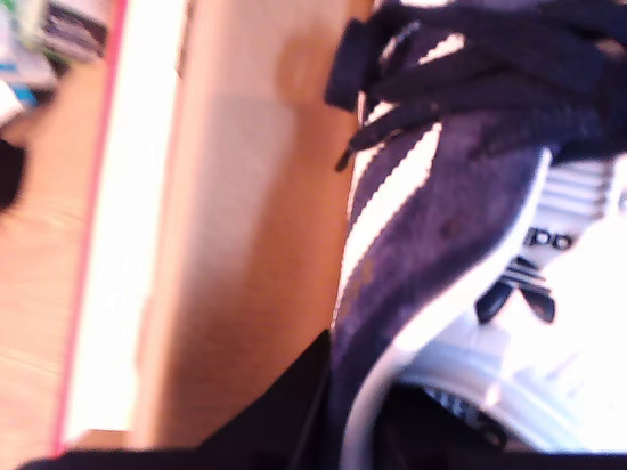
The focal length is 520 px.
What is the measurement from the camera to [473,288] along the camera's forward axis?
7.9cm

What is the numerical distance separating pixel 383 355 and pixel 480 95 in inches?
1.96

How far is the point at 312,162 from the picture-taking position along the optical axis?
6.90 inches

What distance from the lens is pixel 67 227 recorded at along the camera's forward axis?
0.43 metres

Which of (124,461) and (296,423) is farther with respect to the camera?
(296,423)

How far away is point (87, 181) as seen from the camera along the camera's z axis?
418mm

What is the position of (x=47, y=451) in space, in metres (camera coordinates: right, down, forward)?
(-0.199, 0.162, 0.399)

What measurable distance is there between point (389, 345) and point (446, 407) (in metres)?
0.02

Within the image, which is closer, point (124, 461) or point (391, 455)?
point (124, 461)

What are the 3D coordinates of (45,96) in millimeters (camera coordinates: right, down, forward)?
(-237, -123, 471)

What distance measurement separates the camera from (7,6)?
0.40 meters

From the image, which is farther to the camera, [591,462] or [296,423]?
[296,423]

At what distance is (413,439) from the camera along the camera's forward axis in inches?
3.17

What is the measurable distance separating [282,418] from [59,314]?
1.251 ft

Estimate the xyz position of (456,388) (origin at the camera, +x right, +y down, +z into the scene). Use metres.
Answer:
(0.024, 0.025, 0.085)

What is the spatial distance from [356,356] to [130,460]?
0.138ft

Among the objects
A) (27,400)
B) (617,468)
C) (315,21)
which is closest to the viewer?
(617,468)

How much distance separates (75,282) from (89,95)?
0.15 m

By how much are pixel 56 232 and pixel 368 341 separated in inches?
16.38

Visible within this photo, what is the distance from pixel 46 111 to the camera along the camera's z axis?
486 mm

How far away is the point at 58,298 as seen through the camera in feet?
1.38

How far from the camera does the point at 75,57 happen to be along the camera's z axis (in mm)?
416

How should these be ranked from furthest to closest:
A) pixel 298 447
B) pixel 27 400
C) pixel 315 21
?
pixel 27 400, pixel 315 21, pixel 298 447
